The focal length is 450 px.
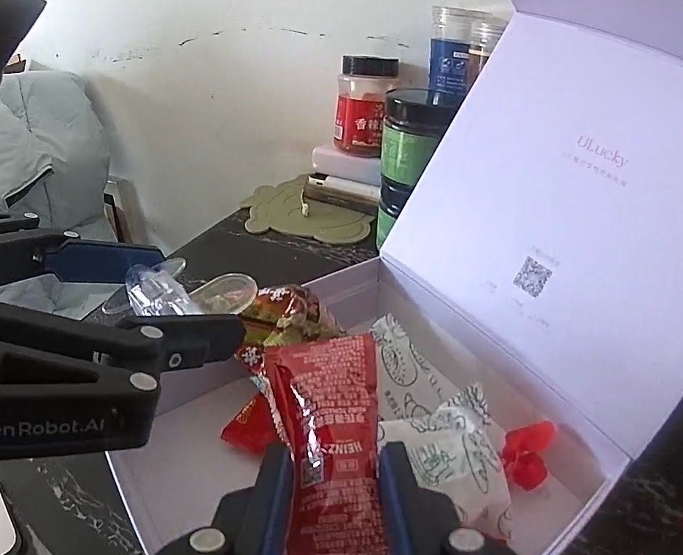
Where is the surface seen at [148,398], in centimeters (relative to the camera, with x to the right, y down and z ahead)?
(-4.6, 2.8, 9.8)

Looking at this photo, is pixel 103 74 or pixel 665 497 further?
pixel 103 74

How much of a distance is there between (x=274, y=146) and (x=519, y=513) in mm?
537

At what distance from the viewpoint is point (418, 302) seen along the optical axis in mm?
308

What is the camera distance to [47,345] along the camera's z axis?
10.0 cm

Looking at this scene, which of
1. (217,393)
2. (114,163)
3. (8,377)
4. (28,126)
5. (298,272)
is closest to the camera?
(8,377)

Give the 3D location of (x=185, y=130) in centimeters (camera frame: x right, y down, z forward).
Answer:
(-25.0, -24.5, 67.5)

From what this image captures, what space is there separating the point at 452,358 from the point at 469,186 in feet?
0.380

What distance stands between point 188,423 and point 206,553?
0.221 metres

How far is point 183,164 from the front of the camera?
2.364 feet

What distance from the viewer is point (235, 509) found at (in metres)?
0.081

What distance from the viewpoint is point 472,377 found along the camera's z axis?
0.926ft

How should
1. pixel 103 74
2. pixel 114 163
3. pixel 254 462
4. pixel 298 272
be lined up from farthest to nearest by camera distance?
pixel 114 163 > pixel 103 74 > pixel 298 272 > pixel 254 462

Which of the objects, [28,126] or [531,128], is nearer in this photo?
[531,128]

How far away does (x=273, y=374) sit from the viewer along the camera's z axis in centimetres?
14.2

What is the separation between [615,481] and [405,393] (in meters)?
0.125

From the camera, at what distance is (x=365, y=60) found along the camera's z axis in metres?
0.427

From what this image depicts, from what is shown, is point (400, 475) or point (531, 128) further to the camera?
point (531, 128)

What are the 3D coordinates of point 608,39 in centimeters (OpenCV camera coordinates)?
(17.5, -16.5, 23.0)

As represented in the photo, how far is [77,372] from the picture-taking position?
3.60 inches

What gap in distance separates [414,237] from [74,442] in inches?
10.26

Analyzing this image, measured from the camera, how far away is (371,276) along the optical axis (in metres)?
0.332
